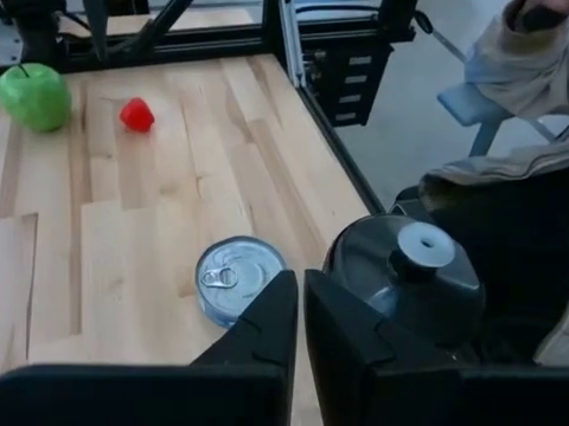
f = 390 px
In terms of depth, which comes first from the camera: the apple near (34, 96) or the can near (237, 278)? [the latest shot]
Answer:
can
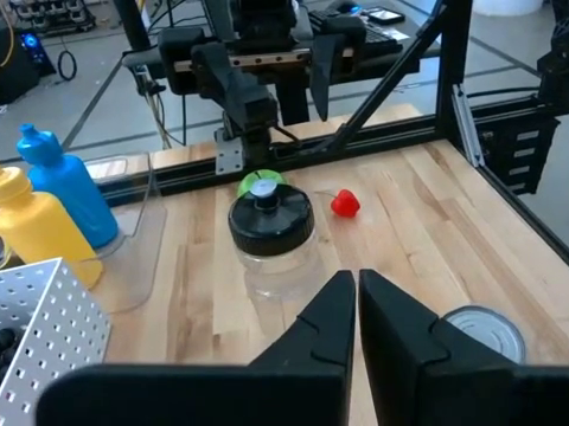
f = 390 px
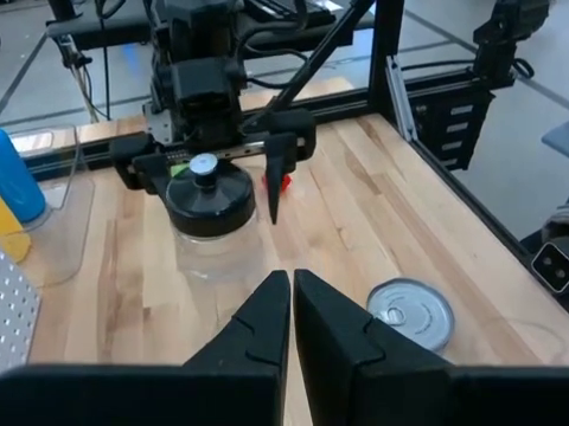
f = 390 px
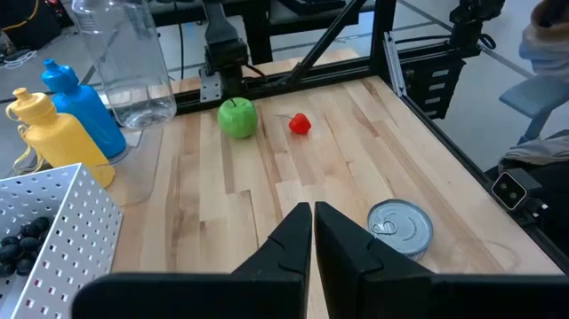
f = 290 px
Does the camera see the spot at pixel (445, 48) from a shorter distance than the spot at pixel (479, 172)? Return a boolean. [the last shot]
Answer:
false
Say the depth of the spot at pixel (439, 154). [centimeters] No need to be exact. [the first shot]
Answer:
181
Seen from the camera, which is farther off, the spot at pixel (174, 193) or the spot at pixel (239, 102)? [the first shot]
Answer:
spot at pixel (239, 102)
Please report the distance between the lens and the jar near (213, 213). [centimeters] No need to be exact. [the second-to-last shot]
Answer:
30
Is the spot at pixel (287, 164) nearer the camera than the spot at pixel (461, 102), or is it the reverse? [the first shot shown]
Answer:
spot at pixel (287, 164)
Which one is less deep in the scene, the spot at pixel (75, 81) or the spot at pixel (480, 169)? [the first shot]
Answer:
spot at pixel (75, 81)
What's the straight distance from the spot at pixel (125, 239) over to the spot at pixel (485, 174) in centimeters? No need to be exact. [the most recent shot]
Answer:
59
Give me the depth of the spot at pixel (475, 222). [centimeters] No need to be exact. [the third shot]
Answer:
52
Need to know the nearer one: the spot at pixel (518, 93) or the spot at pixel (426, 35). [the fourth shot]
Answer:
spot at pixel (518, 93)
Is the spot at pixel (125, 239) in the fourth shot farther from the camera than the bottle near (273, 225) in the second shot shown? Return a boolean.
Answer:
true
